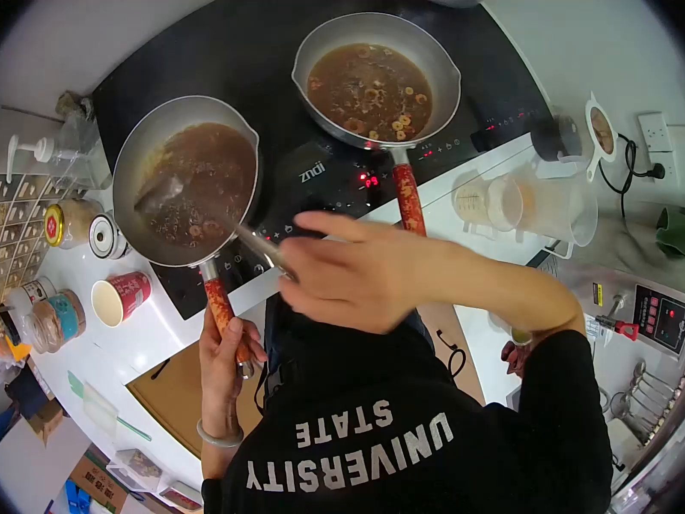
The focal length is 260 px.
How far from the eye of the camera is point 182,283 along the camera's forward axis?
0.368 metres

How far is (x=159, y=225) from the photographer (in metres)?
0.331

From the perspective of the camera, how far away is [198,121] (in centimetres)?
31.6

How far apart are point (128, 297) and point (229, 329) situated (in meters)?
0.252

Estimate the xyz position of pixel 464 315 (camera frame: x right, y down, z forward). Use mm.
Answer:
(283, 133, 550)

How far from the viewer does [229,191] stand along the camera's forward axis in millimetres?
342

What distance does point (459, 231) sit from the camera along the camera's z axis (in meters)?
0.517

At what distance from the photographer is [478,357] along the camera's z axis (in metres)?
0.572

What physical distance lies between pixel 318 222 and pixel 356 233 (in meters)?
0.030

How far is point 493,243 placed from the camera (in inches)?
20.92

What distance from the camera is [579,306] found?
0.696 ft

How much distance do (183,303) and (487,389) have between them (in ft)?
2.584

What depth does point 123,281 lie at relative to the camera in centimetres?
34.7

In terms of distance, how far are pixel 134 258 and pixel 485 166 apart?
0.765 meters

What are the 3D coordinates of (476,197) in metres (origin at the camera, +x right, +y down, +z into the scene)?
(0.242, -0.109, 0.421)

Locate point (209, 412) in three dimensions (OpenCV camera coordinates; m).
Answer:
(-0.168, 0.195, 0.258)

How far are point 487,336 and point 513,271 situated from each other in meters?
0.434
